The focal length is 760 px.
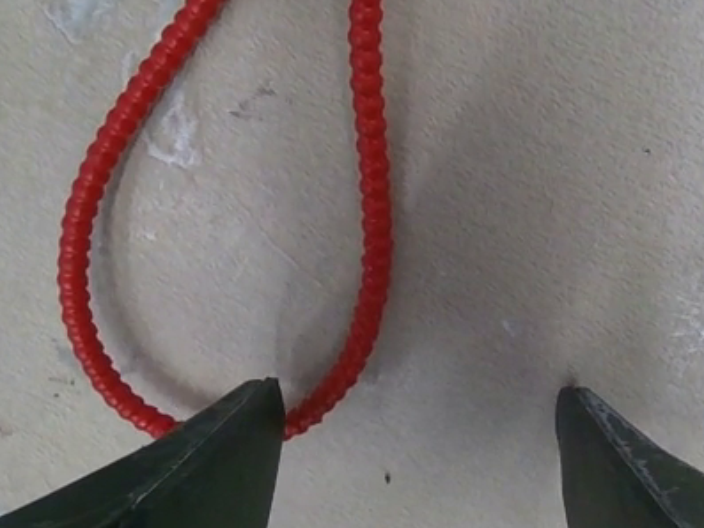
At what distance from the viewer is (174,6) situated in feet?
0.447

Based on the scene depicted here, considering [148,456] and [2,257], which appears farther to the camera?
[2,257]

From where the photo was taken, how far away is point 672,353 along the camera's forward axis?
137 millimetres

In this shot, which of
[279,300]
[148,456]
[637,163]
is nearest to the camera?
[148,456]

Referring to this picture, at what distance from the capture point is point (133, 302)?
6.35 inches

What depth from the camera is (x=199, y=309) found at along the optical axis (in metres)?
0.158

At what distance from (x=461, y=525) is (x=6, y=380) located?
104 mm

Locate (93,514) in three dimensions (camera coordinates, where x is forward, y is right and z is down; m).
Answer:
(0.086, -0.027, 0.027)

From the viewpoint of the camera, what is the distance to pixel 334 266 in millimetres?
147

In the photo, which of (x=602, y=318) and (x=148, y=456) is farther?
(x=602, y=318)

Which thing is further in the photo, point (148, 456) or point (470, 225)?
point (470, 225)

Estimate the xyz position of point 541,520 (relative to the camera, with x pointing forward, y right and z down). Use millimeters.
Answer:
(158, 41, 55)

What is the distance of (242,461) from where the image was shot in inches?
4.76

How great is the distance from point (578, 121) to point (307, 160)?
4.9cm

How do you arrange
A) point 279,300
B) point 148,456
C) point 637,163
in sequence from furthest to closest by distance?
point 279,300 → point 637,163 → point 148,456

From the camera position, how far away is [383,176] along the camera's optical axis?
135mm

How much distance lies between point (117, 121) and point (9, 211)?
0.036 metres

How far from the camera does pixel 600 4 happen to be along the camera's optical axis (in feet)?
0.389

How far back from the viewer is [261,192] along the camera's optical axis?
0.477ft

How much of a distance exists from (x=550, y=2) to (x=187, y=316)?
0.303ft

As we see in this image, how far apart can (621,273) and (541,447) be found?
41mm

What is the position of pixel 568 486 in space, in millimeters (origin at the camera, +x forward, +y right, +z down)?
(128, 38, 39)

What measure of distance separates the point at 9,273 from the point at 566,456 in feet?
0.384
